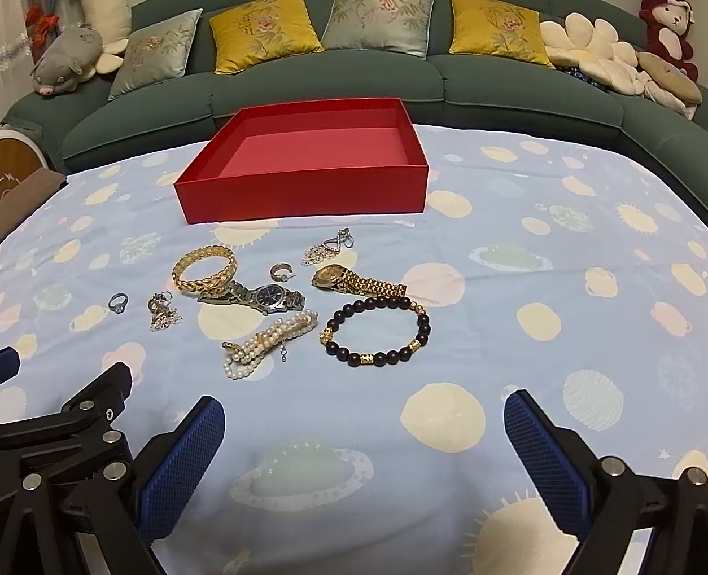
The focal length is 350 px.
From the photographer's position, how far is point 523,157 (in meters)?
0.413

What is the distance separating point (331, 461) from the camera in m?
0.166

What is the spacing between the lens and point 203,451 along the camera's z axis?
0.298 ft

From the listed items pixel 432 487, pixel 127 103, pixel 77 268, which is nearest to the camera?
pixel 432 487

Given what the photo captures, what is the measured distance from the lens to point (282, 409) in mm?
189

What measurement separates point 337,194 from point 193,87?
102.2 cm

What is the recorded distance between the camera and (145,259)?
0.293 metres

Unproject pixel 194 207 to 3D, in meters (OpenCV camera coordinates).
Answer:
(-0.158, -0.079, 0.312)

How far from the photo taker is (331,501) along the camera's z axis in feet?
0.492

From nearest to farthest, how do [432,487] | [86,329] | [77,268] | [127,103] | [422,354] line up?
1. [432,487]
2. [422,354]
3. [86,329]
4. [77,268]
5. [127,103]

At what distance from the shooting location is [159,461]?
69 millimetres

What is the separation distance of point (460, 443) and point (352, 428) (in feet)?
0.198

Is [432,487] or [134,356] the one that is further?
[134,356]

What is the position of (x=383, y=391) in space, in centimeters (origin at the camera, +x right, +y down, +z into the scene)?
(1.7, 6.0, 19.5)

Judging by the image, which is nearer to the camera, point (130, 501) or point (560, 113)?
point (130, 501)

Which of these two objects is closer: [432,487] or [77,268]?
[432,487]

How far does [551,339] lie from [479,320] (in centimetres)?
5.5

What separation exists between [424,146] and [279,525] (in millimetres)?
442

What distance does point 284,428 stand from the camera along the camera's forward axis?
0.593 ft

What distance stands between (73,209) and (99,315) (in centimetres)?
30.1

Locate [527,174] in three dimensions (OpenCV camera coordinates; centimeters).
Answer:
(21.5, -14.3, 38.0)

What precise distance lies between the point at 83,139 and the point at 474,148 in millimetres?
1318

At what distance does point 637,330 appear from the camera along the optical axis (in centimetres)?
20.8
